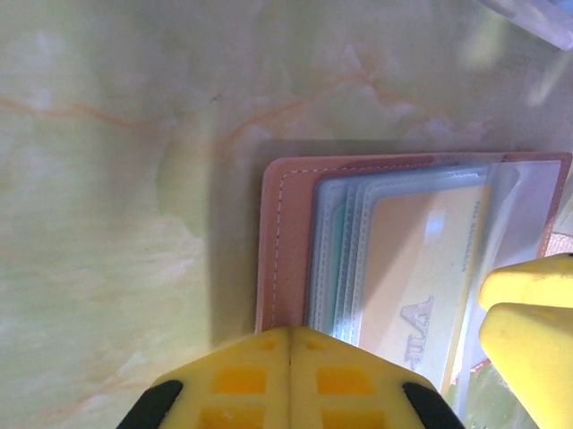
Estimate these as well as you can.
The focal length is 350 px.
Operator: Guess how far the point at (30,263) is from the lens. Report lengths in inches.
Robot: 2.4 in
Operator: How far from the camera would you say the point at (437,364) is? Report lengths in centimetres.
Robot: 14.5 cm
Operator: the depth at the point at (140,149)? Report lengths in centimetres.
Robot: 6.6 cm
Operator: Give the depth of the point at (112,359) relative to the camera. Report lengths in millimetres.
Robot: 73 mm
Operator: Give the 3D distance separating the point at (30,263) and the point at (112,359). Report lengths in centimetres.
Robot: 2.7 cm
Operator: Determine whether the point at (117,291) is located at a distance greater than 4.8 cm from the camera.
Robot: Yes
